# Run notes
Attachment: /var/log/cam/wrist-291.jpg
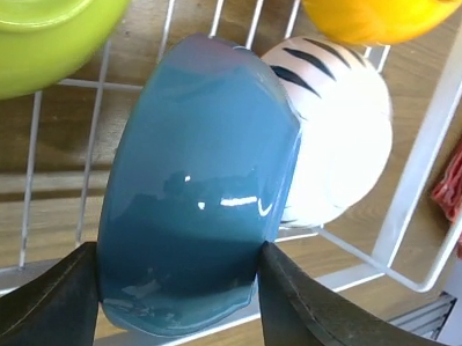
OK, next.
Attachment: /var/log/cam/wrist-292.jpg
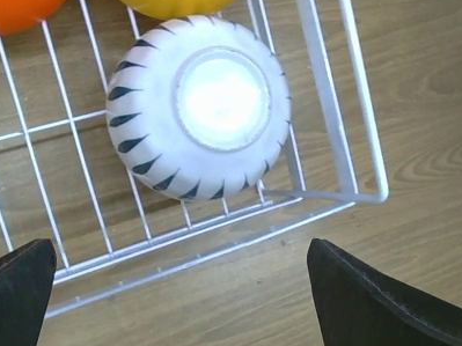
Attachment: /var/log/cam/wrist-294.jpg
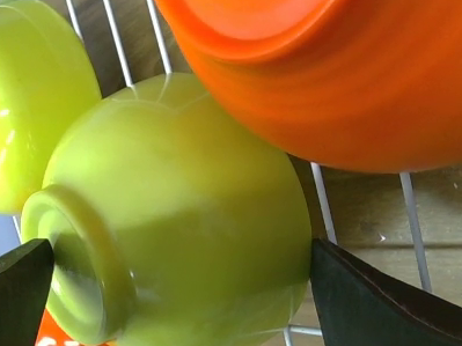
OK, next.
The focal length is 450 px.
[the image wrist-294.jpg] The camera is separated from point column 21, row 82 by 0.18m.
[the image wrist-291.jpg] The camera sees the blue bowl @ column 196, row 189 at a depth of 0.13m.
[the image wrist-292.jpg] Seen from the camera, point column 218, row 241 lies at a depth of 0.34m.
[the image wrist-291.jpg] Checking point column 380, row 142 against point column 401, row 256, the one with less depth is point column 380, row 142.
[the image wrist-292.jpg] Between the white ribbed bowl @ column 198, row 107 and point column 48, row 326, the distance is 0.19m.
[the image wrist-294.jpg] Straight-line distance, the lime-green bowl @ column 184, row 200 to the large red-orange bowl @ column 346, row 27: 0.07m.
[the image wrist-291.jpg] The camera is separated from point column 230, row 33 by 0.28m.
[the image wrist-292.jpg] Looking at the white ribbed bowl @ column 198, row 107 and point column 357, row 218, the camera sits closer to the white ribbed bowl @ column 198, row 107.
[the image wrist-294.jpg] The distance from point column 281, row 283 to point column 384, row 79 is 0.08m.
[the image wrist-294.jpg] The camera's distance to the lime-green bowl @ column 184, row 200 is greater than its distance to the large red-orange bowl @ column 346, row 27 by 0.05m.
